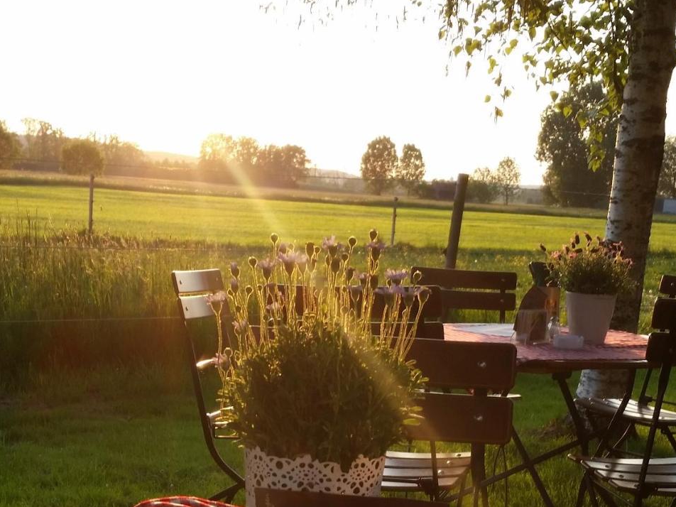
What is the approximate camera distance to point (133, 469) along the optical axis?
4377 millimetres

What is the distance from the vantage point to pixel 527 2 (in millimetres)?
4713

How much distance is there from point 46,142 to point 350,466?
6628cm

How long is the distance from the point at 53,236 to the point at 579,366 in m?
5.44

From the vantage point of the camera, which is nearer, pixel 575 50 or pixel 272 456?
pixel 272 456

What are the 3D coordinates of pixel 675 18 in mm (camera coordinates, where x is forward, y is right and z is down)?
(5012, 1937, -1351)

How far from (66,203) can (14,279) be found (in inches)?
1114

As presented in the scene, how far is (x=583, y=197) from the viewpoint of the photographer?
60408 mm

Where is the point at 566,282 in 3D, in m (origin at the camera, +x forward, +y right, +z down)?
(3.46, 0.90, 0.11)

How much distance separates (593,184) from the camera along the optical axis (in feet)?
204

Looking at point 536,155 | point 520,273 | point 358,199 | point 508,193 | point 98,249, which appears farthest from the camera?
point 536,155

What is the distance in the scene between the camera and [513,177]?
71.3m

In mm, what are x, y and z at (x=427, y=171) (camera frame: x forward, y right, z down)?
(60238, 6192, -5652)

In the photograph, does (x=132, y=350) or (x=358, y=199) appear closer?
(x=132, y=350)

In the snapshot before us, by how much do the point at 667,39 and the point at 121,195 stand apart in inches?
1466

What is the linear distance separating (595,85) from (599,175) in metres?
7.20

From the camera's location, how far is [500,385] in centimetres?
202

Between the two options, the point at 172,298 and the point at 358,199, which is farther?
the point at 358,199

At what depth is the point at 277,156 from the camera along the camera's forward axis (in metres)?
68.4

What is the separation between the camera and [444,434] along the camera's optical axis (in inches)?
80.6

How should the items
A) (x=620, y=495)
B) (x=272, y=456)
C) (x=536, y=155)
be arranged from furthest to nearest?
(x=536, y=155) > (x=620, y=495) > (x=272, y=456)

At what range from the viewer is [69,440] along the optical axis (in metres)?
4.80

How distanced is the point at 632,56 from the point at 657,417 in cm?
291
